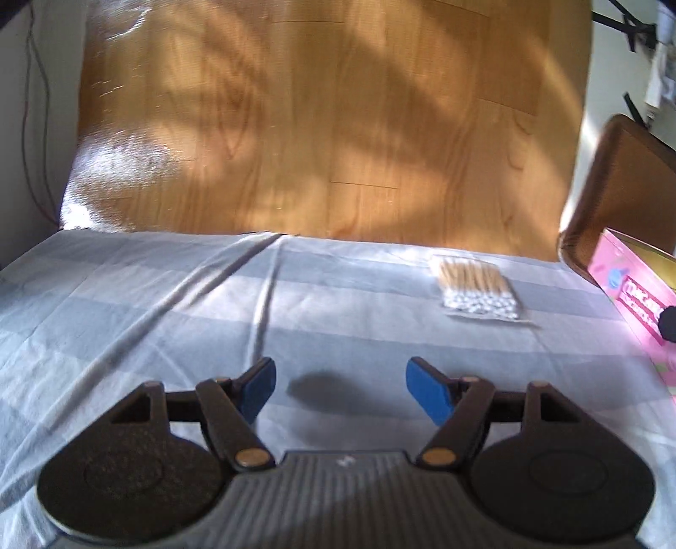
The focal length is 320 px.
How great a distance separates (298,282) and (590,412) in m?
0.251

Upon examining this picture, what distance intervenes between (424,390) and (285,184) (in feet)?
1.032

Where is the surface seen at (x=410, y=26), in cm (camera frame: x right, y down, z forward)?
(7.5, -30.7, 26.5)

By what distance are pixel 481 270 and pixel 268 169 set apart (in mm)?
272

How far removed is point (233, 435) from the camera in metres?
0.067

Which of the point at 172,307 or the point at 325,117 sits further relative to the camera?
the point at 325,117

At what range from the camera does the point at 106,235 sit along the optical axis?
1.024 ft

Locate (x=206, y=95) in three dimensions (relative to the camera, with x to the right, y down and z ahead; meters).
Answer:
(-0.178, -0.249, 0.316)

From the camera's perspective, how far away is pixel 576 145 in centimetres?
33.5

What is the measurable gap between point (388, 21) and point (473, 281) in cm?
30.9

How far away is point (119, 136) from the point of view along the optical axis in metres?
0.323

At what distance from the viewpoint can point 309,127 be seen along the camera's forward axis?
0.346m

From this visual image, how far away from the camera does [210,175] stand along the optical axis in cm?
35.2

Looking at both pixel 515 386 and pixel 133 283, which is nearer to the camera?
pixel 515 386

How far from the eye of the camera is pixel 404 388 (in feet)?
0.575

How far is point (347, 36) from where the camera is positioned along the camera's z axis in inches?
10.92

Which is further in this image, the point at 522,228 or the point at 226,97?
the point at 522,228

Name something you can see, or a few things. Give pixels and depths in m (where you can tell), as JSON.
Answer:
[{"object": "pale striped cloth", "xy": [169, 304], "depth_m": 0.211}, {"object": "pink tin box", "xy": [633, 291]}, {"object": "wood-grain panel", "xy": [317, 118], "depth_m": 0.341}]
